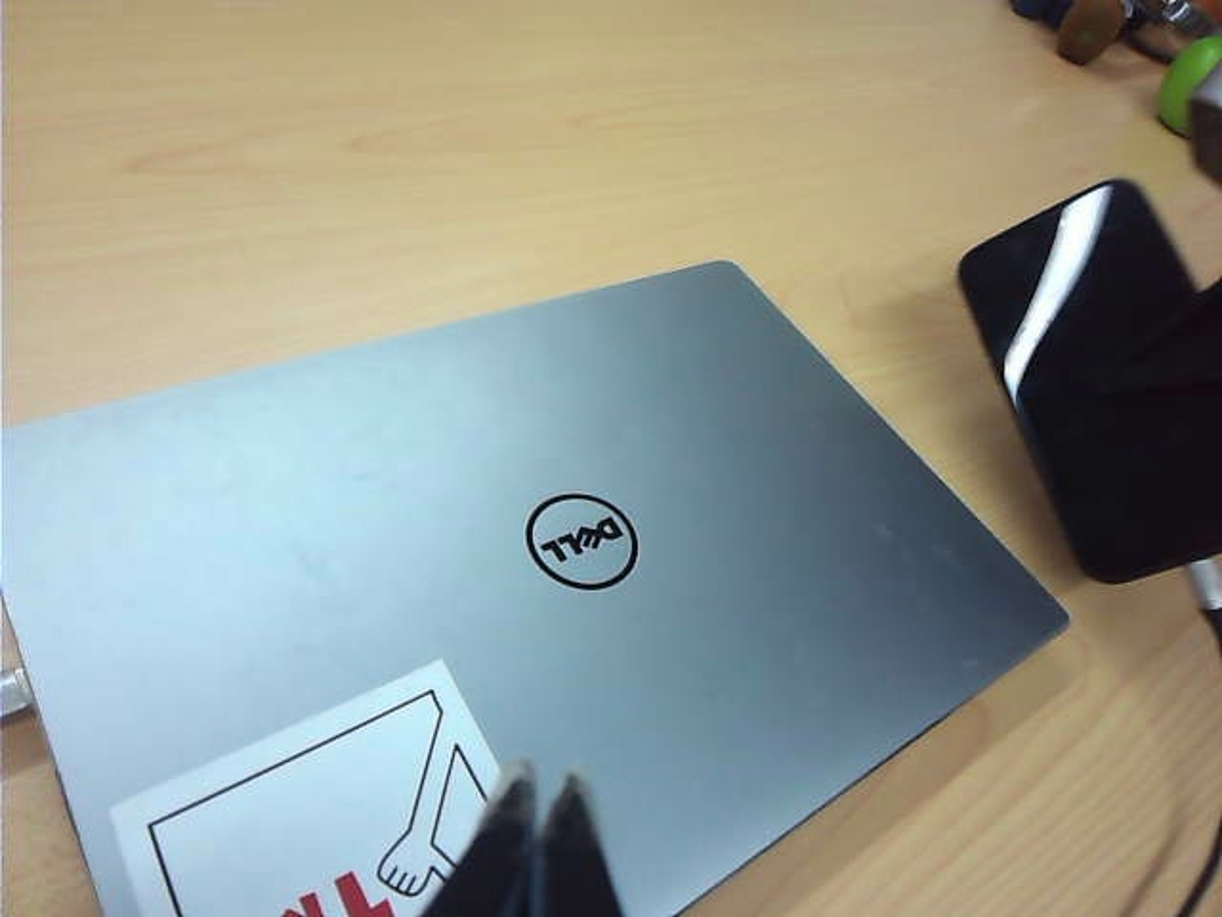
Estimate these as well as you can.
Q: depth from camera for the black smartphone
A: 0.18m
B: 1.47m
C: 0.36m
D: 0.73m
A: C
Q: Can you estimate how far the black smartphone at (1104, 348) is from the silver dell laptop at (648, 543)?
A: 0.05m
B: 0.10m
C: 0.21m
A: C
